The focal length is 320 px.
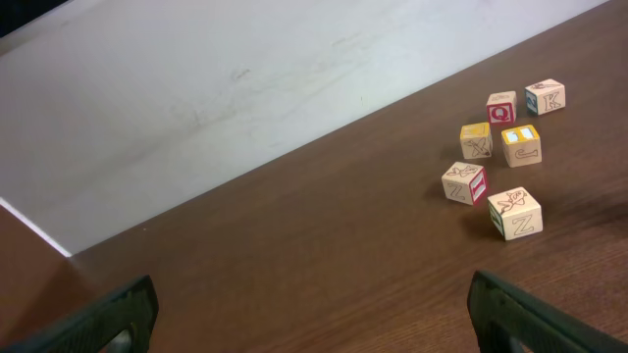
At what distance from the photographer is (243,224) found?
0.489m

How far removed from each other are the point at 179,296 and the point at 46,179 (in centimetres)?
42.2

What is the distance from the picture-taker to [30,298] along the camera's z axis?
1.940ft

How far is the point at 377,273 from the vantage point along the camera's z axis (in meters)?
0.307

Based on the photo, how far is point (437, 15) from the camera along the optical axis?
0.557 m

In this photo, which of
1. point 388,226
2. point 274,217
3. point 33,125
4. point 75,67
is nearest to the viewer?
point 388,226

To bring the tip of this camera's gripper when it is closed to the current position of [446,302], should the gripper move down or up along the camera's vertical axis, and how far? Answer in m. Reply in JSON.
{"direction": "down", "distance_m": 0.067}

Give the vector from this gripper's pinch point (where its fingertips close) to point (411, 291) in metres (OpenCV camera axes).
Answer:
(0.085, 0.066, 0.180)

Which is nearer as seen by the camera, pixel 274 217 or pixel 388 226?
pixel 388 226

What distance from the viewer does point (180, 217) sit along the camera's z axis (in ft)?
1.995

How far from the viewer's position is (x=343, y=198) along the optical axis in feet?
1.415

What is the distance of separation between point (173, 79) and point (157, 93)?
39 mm

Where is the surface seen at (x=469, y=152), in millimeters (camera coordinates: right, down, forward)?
(184, -30, 379)

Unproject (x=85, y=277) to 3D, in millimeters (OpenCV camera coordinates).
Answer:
(-416, 181, 572)

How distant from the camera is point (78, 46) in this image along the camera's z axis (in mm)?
513

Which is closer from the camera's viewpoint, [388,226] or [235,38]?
[388,226]

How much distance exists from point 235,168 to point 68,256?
1.396 feet

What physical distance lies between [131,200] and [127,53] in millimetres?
289

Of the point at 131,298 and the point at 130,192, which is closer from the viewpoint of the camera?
the point at 131,298

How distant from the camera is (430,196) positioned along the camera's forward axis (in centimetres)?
36.3

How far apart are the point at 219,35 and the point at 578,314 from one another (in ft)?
1.860

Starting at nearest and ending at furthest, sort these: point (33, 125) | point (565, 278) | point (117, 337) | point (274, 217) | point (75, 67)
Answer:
point (117, 337), point (565, 278), point (274, 217), point (75, 67), point (33, 125)

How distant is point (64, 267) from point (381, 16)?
794 mm

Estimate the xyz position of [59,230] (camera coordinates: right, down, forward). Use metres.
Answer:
(-0.534, 0.112, 0.658)

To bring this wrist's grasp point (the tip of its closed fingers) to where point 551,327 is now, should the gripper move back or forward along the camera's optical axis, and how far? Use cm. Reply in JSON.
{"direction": "back", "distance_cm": 3.1}

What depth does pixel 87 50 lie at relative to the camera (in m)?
0.517

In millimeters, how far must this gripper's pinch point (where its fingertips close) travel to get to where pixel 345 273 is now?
239
